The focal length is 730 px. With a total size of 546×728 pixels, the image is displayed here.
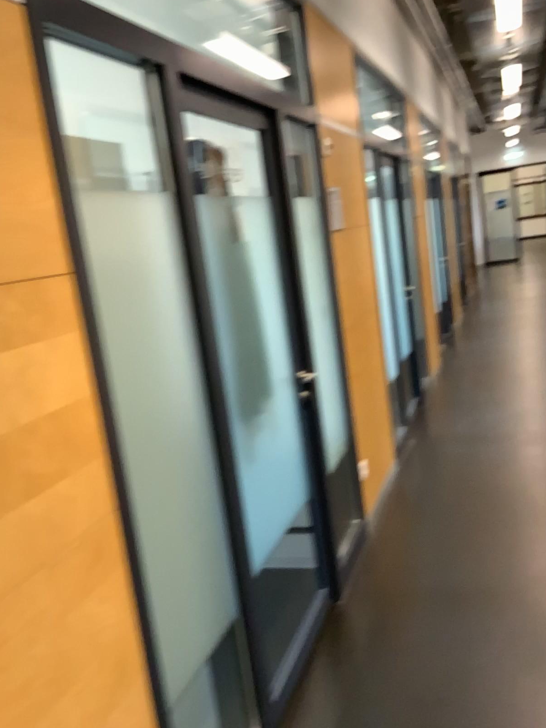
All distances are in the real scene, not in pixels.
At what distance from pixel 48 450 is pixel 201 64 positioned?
1286 mm

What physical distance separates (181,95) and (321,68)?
171 centimetres

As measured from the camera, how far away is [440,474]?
4.52m

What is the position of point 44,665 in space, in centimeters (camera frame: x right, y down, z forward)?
(-40, 53, 130)

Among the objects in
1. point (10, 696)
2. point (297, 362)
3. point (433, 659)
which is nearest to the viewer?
point (10, 696)

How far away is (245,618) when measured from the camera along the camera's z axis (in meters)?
2.24

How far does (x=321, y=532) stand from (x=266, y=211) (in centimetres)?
138

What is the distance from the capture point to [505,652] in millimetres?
2649

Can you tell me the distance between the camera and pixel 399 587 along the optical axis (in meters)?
3.21

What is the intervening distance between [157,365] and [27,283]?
1.85 ft

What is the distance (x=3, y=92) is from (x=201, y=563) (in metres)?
1.28

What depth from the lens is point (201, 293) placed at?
208cm

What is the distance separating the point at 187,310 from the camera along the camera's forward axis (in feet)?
6.62

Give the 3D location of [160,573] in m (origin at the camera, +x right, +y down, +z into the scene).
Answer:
(-0.27, 0.51, 1.80)

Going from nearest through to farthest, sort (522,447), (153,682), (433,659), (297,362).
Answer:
1. (153,682)
2. (433,659)
3. (297,362)
4. (522,447)

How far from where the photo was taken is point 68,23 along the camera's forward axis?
5.18 feet

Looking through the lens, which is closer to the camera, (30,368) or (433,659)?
(30,368)

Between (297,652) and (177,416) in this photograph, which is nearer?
(177,416)

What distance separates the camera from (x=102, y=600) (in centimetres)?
149

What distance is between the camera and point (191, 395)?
202 centimetres

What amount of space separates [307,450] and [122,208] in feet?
5.08

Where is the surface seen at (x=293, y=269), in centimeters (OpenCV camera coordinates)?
(9, -40, 313)

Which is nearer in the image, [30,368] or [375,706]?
[30,368]
